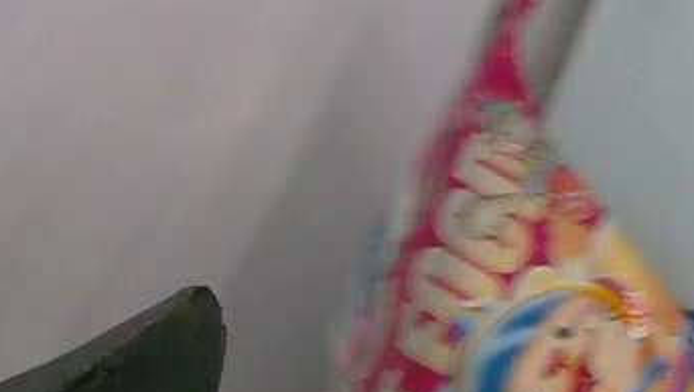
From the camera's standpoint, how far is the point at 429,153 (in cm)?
28.0

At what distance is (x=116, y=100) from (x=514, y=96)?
162 mm

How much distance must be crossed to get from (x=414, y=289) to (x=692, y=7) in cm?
41.6

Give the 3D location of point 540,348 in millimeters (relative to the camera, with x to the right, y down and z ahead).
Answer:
(66, 51, 289)

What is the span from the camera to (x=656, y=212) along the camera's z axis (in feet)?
1.70

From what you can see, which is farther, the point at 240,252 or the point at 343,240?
the point at 343,240

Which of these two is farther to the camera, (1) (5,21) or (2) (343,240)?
(2) (343,240)

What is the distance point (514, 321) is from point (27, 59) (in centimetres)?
19.5

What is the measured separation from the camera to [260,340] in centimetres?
46.8

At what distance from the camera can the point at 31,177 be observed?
340 mm

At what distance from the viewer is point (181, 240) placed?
16.09 inches

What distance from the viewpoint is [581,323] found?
29.2 centimetres

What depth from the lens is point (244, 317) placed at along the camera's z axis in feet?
1.49

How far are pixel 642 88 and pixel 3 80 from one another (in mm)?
403

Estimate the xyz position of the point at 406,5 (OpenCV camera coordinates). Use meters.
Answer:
(0.036, -0.111, 0.510)

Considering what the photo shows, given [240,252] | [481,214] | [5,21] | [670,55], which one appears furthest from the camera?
[670,55]

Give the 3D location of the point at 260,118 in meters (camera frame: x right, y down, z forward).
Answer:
(-0.040, -0.037, 0.432)

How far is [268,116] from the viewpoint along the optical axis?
43.7 centimetres

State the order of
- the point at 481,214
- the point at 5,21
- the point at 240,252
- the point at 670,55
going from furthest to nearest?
the point at 670,55
the point at 240,252
the point at 5,21
the point at 481,214

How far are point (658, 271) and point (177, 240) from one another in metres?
0.28

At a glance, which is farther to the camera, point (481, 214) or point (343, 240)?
point (343, 240)

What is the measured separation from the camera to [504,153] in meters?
0.29

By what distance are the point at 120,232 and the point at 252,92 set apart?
9.2 centimetres
